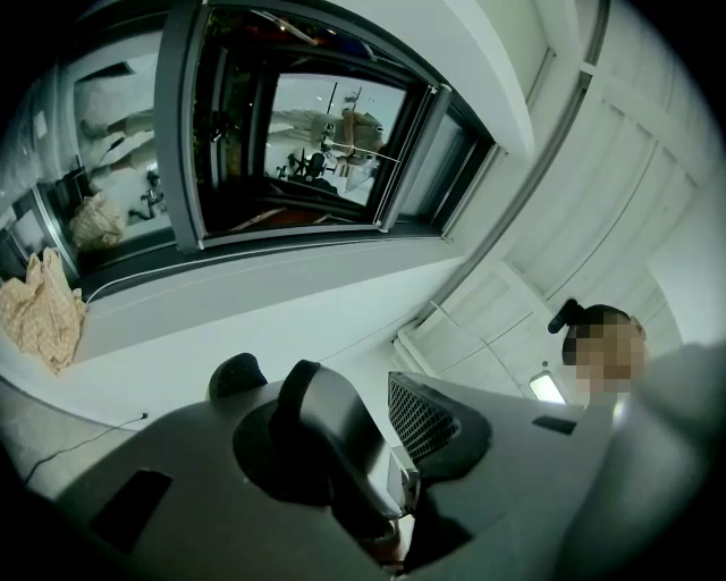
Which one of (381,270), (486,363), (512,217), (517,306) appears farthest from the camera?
(486,363)

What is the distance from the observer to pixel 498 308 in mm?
1315

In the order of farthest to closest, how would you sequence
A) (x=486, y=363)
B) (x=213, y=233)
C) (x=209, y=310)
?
(x=486, y=363) > (x=213, y=233) > (x=209, y=310)

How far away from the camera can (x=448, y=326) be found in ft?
5.807

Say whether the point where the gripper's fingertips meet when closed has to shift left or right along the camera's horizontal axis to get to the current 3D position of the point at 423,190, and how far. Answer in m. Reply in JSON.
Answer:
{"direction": "right", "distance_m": 0.447}

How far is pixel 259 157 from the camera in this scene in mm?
816

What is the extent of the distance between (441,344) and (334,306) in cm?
169.7

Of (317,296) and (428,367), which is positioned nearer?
(317,296)

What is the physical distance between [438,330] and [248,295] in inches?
76.18

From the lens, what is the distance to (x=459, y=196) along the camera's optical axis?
42.34 inches

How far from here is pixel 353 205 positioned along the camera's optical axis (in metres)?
0.932

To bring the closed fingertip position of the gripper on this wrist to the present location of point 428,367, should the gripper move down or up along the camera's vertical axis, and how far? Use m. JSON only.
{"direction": "down", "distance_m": 0.800}

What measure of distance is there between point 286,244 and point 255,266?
0.467ft

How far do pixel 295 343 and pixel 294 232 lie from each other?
0.486m

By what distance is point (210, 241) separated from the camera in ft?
1.476

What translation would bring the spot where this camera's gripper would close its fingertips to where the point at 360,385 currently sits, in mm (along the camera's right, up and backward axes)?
(-53, -1039, -1687)

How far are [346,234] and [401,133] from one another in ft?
1.680

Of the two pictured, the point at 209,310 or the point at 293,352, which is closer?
the point at 209,310

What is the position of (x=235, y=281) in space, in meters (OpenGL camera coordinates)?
(-0.407, 0.024, -0.467)

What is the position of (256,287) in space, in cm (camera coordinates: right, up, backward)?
(-33.4, 0.5, -48.3)

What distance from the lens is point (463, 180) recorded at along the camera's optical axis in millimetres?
1010

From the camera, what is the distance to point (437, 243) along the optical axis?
3.793 ft

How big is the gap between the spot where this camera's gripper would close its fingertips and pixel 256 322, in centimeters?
50.5

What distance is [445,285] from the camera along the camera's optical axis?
1566mm

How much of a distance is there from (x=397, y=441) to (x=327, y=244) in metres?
2.100

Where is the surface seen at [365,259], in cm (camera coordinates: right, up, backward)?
(0.7, 13.3, -74.7)

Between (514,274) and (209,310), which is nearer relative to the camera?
(209,310)
